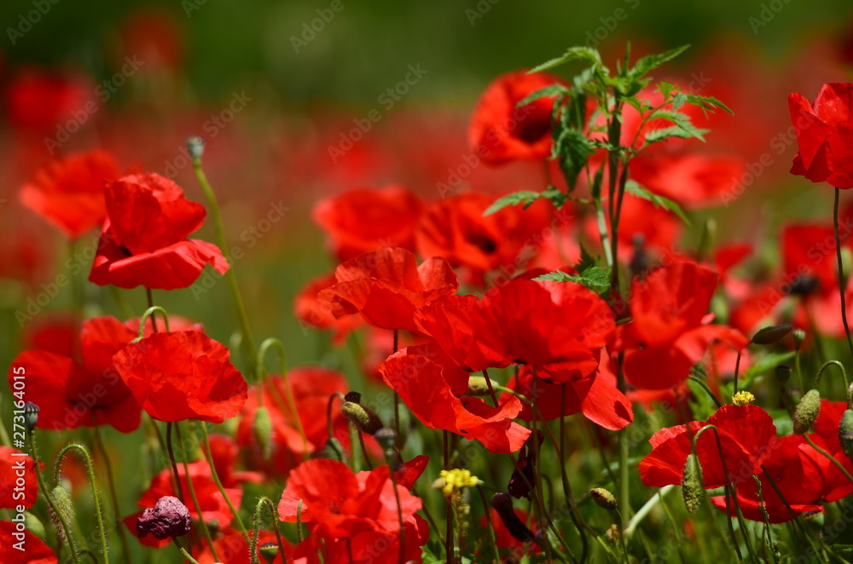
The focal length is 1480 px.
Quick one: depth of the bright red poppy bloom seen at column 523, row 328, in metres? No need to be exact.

approx. 0.50 m

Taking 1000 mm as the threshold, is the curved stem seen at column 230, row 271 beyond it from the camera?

no

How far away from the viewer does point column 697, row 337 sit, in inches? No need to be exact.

approx. 22 in

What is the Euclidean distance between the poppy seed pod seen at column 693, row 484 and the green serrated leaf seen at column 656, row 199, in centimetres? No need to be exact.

approx. 12 cm

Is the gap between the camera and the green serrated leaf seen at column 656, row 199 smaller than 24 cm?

no

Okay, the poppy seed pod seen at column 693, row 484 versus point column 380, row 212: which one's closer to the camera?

the poppy seed pod seen at column 693, row 484

